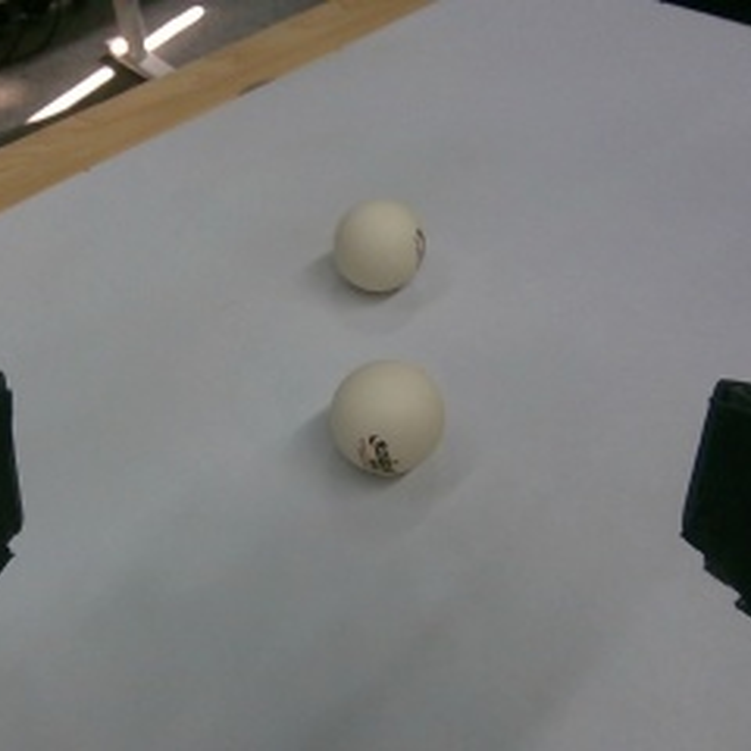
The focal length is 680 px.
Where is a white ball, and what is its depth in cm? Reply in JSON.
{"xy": [386, 411], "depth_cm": 22.5}
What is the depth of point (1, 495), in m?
0.08
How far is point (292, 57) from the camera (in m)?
0.50
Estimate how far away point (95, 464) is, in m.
0.26
